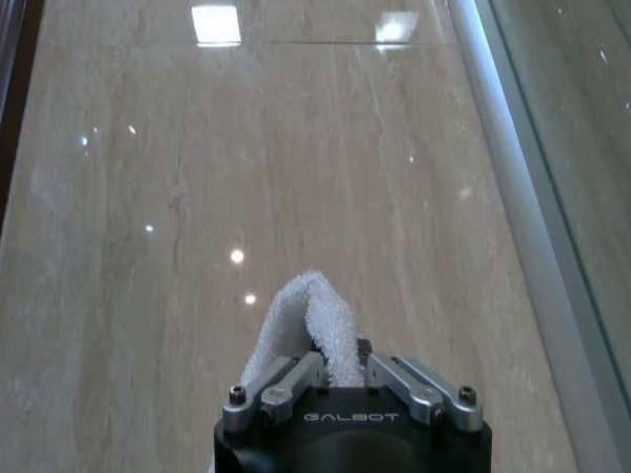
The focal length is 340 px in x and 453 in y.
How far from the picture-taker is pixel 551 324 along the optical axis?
1.071 feet

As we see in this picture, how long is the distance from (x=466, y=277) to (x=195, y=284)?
271mm

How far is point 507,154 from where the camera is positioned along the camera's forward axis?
0.385m

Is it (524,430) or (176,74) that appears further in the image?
(176,74)

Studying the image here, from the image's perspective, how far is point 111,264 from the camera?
32.0 cm

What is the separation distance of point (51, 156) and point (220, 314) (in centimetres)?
21.4

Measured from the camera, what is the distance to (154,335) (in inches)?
11.97

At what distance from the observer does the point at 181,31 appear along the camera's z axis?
0.417m

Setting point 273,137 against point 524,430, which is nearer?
point 524,430

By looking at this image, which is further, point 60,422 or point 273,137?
point 273,137

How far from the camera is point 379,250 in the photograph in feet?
1.158

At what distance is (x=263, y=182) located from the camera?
14.30 inches

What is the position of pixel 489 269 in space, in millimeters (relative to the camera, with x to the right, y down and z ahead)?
(185, 26, 360)

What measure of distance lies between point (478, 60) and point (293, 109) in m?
0.241

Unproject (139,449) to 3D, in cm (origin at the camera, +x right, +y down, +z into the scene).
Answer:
(-14.1, 12.8, 27.6)

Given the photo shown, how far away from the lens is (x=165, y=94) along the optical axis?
0.386 metres

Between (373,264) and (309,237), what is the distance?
0.069 m
